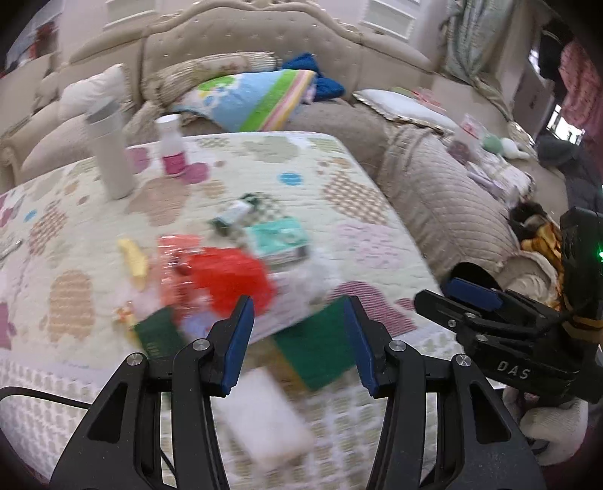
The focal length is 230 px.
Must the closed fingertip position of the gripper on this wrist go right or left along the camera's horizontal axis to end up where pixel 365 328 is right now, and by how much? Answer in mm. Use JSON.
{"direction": "right", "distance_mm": 28}

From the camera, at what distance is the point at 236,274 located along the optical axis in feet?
0.501

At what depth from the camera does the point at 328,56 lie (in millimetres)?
1119

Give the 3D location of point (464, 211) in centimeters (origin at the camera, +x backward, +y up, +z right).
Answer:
(-71.7, 13.5, 63.6)

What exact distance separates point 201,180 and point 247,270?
10.88 inches

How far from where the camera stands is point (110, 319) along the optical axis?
19.4 cm

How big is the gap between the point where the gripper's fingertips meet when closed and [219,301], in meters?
0.062

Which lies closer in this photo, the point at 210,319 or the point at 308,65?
the point at 210,319

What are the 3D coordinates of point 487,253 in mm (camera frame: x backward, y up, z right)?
(-616, -23, 664)

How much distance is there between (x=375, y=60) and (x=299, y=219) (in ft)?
5.613

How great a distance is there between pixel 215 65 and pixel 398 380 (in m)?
1.157

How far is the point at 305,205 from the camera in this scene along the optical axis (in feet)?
1.181

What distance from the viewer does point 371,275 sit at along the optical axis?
29.6cm

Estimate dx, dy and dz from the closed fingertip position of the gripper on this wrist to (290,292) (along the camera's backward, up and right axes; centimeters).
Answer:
(-8.0, -0.8, -0.7)

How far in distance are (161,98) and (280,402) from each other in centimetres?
104.4

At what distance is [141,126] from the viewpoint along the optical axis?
2.468 ft

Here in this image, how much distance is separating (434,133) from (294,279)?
1478 mm

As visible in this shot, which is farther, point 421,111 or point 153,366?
point 421,111

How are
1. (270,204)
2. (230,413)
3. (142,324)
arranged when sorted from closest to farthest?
(230,413) → (142,324) → (270,204)

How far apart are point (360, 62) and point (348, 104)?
1.529ft

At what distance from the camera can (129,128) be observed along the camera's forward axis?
744 millimetres

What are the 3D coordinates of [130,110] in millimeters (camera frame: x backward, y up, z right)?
(-1016, 887, -1096)

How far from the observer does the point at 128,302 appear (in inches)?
8.39

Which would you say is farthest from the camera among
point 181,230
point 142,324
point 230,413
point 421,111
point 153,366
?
point 421,111

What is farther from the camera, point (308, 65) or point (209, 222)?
point (308, 65)

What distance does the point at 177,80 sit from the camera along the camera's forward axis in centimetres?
67.0

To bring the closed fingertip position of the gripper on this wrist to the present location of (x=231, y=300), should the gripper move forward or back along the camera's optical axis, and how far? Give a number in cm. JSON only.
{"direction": "forward", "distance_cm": 2.5}
